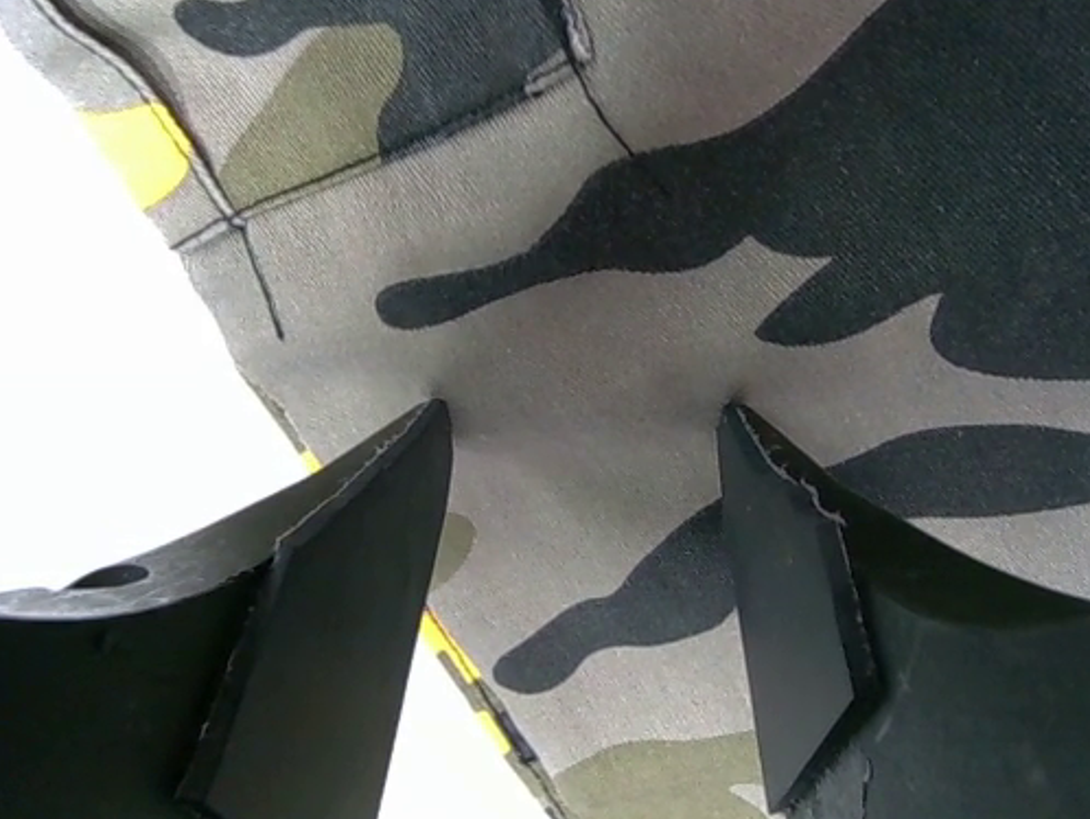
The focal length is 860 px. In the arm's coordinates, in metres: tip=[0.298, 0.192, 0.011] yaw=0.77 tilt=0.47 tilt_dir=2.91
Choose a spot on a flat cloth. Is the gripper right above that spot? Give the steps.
Flat cloth: at (863, 143)
Where the gripper would land: (586, 425)
Error right in the picture ≈ 0.039 m
Error up in the picture ≈ 0.054 m
Picture right, in the arm's axes = (cos(yaw), sin(yaw)) = (cos(0.77), sin(0.77)) = (0.718, 0.696)
Picture up, in the arm's axes = (-sin(yaw), cos(yaw)) = (-0.696, 0.718)
Move = error right × picture right + error up × picture up = 0.039 × (0.718, 0.696) + 0.054 × (-0.696, 0.718) = (-0.010, 0.066) m
Target = tip + move = (0.298, 0.192) + (-0.010, 0.066) = (0.288, 0.258) m
Length of the move = √((-0.010)² + 0.066²) = 0.067 m
Lined up (within 0.02 m)? 0.067 ≥ 0.02, so no
